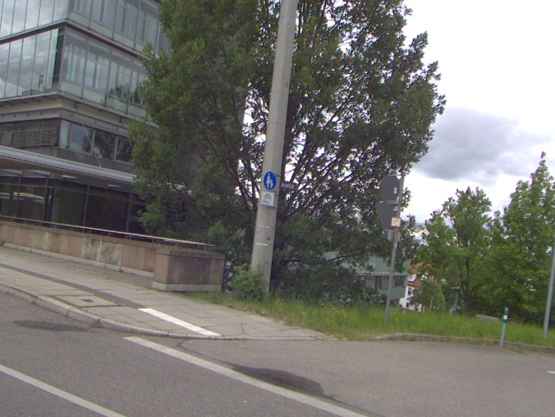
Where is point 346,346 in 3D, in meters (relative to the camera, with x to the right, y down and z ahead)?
(1.16, 2.26, 8.58)

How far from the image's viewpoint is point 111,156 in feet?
102

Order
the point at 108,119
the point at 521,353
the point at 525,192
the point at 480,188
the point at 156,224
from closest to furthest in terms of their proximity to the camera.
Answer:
the point at 521,353 → the point at 156,224 → the point at 525,192 → the point at 108,119 → the point at 480,188

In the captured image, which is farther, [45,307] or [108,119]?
[108,119]

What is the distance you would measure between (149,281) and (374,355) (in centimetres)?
681

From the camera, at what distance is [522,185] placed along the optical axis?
977 inches

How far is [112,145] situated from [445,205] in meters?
21.0

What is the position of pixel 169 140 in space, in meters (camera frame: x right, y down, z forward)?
(-3.27, -1.96, 15.46)

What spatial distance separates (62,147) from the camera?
24788mm

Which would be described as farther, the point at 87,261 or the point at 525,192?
the point at 525,192

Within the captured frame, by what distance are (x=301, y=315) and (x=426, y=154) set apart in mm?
8036

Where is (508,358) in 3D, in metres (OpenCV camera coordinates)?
(4.60, 2.89, 10.19)

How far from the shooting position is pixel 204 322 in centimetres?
853

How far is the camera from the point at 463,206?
30345 millimetres

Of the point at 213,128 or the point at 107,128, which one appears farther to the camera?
the point at 107,128

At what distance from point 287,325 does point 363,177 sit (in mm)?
6085

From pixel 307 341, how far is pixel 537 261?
19092 mm

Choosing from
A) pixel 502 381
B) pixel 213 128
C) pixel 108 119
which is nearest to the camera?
pixel 502 381

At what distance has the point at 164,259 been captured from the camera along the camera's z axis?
11.2m

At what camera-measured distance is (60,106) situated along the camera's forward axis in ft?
79.7

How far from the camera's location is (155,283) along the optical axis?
11.2 m

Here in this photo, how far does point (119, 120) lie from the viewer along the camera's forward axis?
26.9 metres

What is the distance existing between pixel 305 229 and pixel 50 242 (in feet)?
29.4
